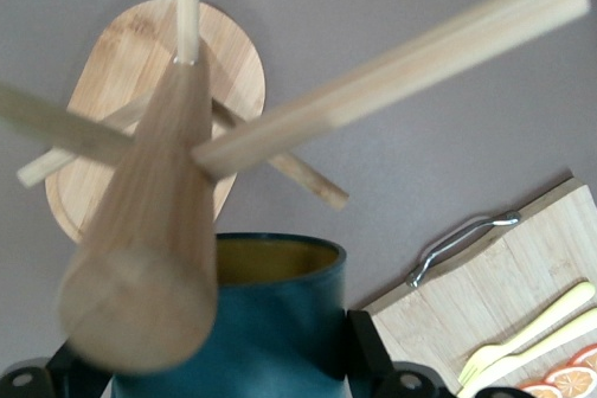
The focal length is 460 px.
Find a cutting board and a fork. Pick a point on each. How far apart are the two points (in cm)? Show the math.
Cutting board: at (485, 293), depth ≈ 43.3 cm
Fork: at (579, 294), depth ≈ 43.8 cm
Difference in the image plane ≈ 9.4 cm
Depth difference = 43.8 - 43.3 = 0.5 cm
Straight-line distance = sqrt(difference in the image plane^2 + depth difference^2) = sqrt(9.4^2 + 0.5^2) = 9.4 cm
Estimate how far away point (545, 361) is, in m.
0.475
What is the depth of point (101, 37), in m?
0.316
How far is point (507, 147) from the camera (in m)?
0.394
